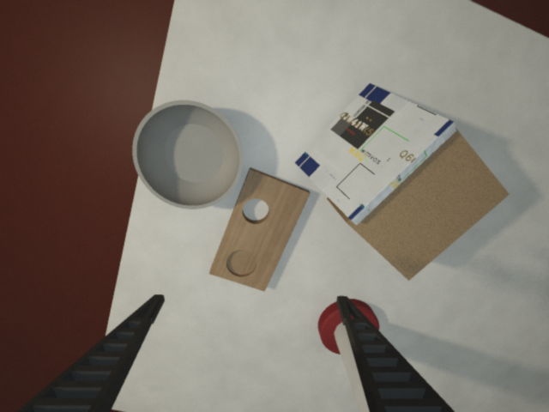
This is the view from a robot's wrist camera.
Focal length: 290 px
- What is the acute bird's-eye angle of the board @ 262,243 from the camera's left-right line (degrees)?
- 67°
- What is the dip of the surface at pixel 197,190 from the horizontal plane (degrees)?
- 39°
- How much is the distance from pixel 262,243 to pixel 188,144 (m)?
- 0.154 metres
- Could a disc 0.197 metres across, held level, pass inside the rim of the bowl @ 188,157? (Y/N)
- N
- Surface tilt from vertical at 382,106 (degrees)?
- 32°
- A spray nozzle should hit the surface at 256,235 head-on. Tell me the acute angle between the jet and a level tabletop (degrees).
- 90°
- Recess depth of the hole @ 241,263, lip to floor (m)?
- 0.005 metres
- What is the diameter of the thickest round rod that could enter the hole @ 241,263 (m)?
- 0.041 metres
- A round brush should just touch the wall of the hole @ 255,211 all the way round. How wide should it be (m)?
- 0.034 metres
